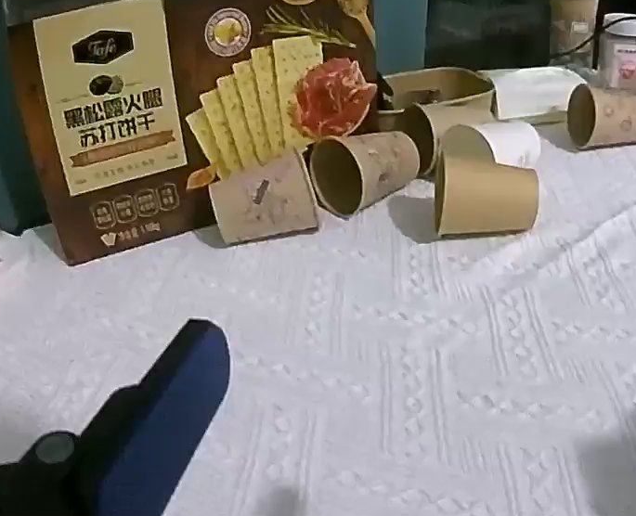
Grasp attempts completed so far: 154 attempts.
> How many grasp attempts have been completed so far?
154 attempts
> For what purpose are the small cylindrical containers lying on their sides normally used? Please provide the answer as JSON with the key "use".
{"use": "holding beverages for drinking"}
> Which is nearer in depth, the spot at <305, 441> or the spot seen at <487, 194>?
the spot at <305, 441>
> What distance separates the spot at <39, 153> from the camera? Roughly is fine.
roughly 44 centimetres
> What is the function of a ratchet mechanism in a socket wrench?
It allows the wrench to turn a fastener in one direction while swinging back freely in the other.
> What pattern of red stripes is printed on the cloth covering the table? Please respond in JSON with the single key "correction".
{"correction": "The cloth has no red stripes; it is white with a textured pattern."}
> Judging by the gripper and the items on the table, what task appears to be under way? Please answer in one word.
Tidying
